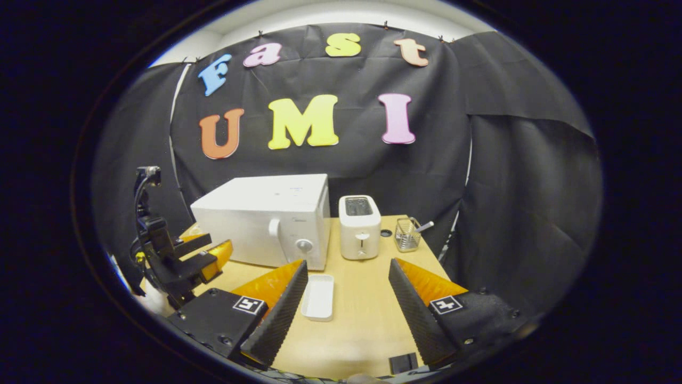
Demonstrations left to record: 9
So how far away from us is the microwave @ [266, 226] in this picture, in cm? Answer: 39.4 centimeters
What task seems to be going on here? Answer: Handling kitchen items with grippers
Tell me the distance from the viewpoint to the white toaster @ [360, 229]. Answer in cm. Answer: 47.1 centimeters
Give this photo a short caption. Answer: Gripper facing a tabletop kitchen setup
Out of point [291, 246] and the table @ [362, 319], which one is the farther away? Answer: point [291, 246]
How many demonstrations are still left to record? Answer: There are 9 demonstrations left to record.
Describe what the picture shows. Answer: A fisheye view past gripper jaws shows a wooden table with a white microwave, a toaster, a small tray and a wire holder, in front of black curtains with colorful letters.
